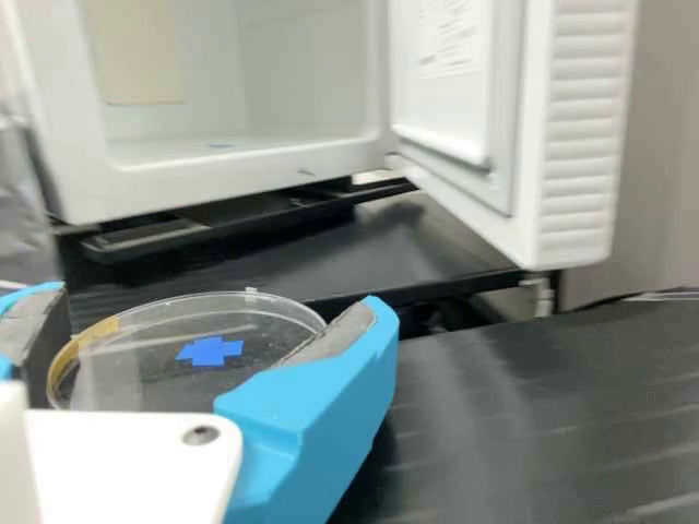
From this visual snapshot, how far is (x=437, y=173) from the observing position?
1.214 ft

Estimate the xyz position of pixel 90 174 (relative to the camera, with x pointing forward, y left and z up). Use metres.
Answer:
(0.329, 0.180, 0.060)

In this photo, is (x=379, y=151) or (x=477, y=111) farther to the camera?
(x=379, y=151)

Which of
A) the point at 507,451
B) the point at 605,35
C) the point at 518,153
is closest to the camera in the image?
the point at 507,451

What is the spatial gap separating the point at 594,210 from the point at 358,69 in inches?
13.33

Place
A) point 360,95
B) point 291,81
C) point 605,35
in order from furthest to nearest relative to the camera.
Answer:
1. point 291,81
2. point 360,95
3. point 605,35

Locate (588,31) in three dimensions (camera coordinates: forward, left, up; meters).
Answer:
(0.200, -0.097, 0.096)

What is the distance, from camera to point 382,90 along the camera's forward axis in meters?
0.48

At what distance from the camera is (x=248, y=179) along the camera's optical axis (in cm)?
40.9

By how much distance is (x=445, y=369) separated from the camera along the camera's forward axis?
191 mm

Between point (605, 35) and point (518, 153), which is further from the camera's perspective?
point (518, 153)

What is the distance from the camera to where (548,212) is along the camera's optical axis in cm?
22.3

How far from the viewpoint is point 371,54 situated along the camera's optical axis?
47.4 centimetres

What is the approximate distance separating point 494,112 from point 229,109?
0.50 metres

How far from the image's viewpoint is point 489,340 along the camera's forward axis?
0.21 meters

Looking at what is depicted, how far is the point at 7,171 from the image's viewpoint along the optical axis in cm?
29.0

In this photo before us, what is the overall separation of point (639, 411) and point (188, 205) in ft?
1.10

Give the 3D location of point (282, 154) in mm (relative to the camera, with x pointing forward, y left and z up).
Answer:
(427, 64, 96)

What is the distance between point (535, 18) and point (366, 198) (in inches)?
9.88

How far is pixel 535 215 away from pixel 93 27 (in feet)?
1.84

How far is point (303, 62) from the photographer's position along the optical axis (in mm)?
558

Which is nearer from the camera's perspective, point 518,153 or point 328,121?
point 518,153

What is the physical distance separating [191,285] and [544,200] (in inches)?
8.84
